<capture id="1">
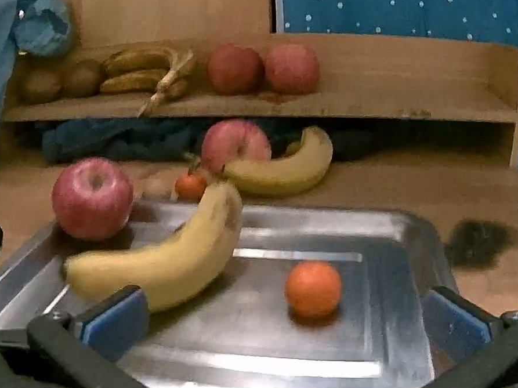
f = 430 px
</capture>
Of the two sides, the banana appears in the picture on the left.
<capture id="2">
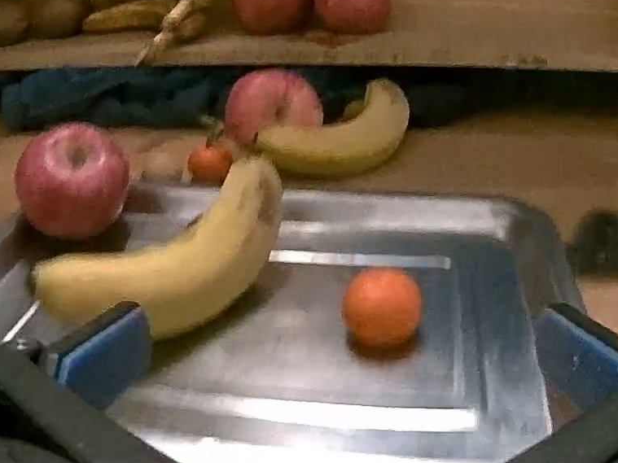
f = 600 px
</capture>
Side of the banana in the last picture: left.
